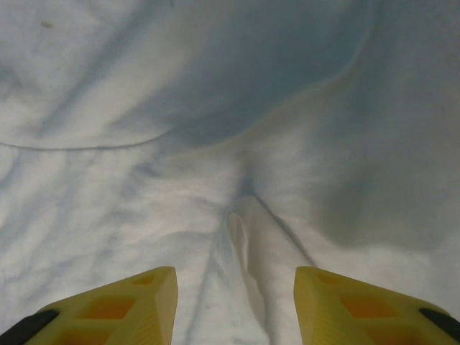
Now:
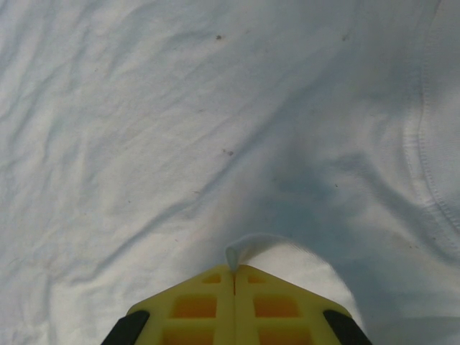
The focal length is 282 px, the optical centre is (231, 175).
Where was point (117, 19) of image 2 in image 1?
[153, 234]
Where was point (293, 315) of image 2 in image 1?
on the gripper
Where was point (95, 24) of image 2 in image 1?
[123, 229]
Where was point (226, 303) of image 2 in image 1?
on the gripper
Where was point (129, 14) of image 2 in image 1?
[169, 233]
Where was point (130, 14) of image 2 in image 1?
[171, 233]
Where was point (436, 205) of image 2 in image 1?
out of view
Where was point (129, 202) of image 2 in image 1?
out of view
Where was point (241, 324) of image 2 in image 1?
on the gripper
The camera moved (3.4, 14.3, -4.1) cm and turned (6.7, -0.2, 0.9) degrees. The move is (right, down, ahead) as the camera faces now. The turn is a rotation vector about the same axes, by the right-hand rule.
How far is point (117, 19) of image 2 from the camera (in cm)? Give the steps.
In image 1: (153, 234)
Lens distortion: small
With the camera's turn undone = (153, 234) rotated by (-6.7, 0.2, -0.9) degrees = (153, 271)
Parallax in y = 271 - 19 = 252 px
Pixels from centre = 271 - 175 = 96 px
Depth = (focal length * move down - pixels from centre * move ahead) / parallax = (282 * 14.3 - 96 * (-4.1)) / 252 = (4032.6 - (-393.6)) / 252 = 4426.2 / 252 = 17.6 cm
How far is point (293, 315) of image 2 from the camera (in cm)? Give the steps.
In image 1: it moves with the camera, so can't triangulate
Estimated depth ~ 6.9 cm
